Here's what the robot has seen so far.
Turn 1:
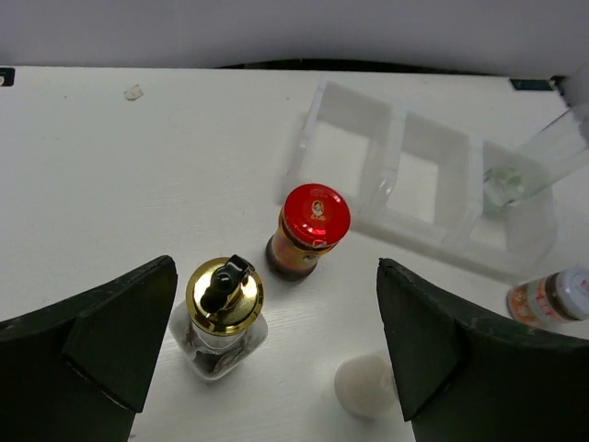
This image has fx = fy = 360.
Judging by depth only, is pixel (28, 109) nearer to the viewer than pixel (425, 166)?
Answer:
Yes.
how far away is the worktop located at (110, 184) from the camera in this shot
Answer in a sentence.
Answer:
From the lens, the worktop located at (110, 184) is about 457 millimetres away.
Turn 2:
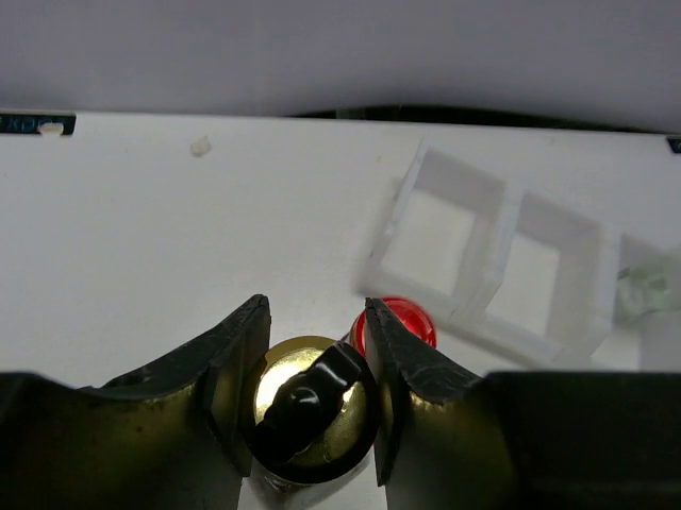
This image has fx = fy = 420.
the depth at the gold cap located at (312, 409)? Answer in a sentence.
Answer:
The gold cap located at (312, 409) has a depth from the camera of 90 millimetres.
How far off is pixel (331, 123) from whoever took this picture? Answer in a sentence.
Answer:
The picture puts pixel (331, 123) at a depth of 573 millimetres.
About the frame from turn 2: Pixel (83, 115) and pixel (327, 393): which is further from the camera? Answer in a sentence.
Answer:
Of the two, pixel (83, 115) and pixel (327, 393), the farther is pixel (83, 115).
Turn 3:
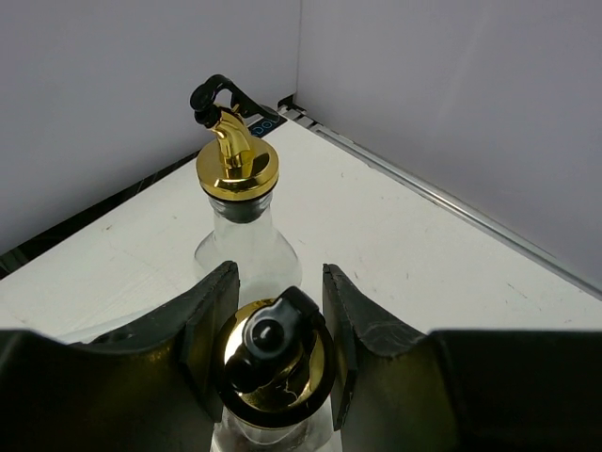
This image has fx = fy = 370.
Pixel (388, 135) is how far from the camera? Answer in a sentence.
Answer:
The estimated depth of pixel (388, 135) from the camera is 580 millimetres.
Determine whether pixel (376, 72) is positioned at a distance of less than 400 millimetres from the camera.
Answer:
No.
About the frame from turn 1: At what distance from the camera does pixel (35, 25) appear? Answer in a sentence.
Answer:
Seen from the camera, pixel (35, 25) lies at a depth of 469 millimetres.
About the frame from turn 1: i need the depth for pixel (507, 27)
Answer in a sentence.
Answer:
Relative to the camera, pixel (507, 27) sits at a depth of 647 millimetres.
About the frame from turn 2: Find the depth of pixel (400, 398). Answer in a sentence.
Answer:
The camera sees pixel (400, 398) at a depth of 74 millimetres.
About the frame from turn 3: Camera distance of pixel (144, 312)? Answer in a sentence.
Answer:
The range from the camera to pixel (144, 312) is 394 millimetres.
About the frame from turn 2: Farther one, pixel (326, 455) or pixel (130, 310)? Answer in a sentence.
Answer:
Of pixel (326, 455) and pixel (130, 310), the more distant from the viewpoint is pixel (130, 310).
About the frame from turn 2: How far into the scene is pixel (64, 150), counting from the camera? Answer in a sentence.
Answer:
The estimated depth of pixel (64, 150) from the camera is 500 millimetres.
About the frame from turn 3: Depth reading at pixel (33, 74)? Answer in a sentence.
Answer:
The camera is separated from pixel (33, 74) by 347 millimetres.
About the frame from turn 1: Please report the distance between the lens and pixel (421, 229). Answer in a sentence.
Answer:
The distance from the camera to pixel (421, 229) is 482 millimetres.
